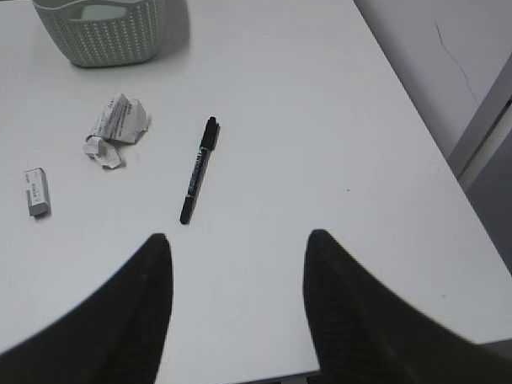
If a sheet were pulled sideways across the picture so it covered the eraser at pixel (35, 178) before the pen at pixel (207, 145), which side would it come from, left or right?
Left.
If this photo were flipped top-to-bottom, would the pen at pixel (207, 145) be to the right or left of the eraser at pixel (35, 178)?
Right.
